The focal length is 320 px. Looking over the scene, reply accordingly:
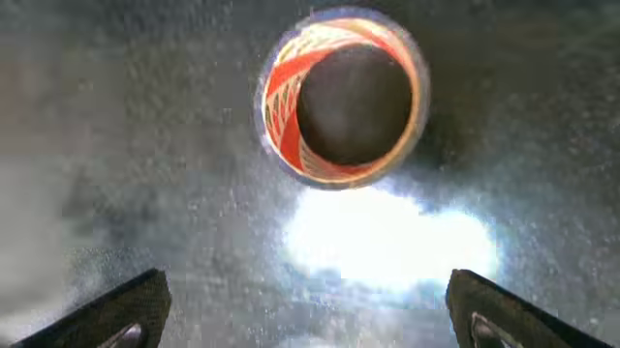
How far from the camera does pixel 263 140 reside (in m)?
0.17

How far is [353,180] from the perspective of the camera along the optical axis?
0.16m

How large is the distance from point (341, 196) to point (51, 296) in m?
0.34

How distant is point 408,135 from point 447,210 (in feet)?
0.23

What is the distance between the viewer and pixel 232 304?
260 millimetres

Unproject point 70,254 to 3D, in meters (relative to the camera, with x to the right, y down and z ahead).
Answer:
(-0.240, 0.079, 0.318)

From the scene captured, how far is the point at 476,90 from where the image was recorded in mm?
180

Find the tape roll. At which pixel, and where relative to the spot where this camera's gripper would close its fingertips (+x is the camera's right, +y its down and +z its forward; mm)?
[345, 97], offset (24, -82, 106)

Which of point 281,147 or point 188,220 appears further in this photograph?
point 188,220

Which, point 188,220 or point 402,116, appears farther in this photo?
point 188,220

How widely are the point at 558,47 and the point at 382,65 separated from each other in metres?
0.09

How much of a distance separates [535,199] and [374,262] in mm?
102

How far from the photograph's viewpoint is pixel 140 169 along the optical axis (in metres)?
0.27

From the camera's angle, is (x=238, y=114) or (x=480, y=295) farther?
(x=238, y=114)

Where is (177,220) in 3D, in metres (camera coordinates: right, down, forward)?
(-0.109, 0.037, 0.266)

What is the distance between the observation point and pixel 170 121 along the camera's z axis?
10.00 inches

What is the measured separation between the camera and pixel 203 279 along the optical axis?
0.27m

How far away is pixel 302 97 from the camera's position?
0.21 meters
